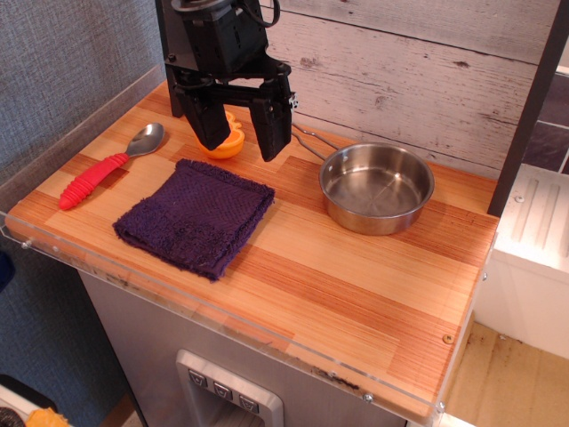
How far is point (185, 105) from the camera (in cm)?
38.2
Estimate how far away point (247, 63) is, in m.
0.35
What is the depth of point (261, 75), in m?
0.34
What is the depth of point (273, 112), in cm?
34.7
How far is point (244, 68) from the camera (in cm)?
34.6
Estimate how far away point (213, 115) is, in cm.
39.9
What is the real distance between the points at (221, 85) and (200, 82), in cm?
2.0
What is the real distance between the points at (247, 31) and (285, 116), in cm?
6.1
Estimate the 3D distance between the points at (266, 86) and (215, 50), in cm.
3.8
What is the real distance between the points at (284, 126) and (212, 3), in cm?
9.8
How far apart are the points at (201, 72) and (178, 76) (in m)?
0.04
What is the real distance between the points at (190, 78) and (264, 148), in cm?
7.2
